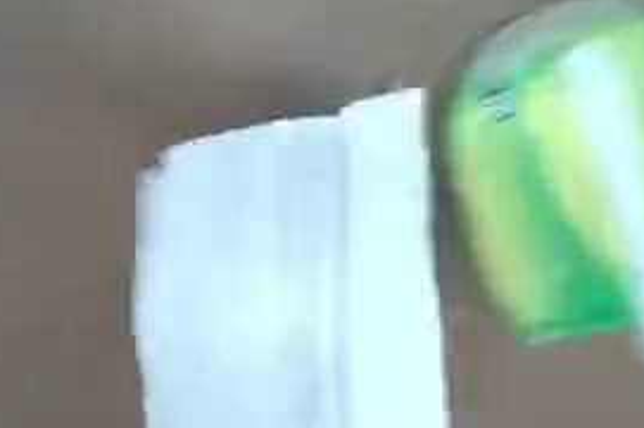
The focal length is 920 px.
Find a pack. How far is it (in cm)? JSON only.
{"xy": [592, 177], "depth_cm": 39.1}
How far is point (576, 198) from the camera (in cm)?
39.6
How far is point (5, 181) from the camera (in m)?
0.44
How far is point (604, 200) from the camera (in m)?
0.39
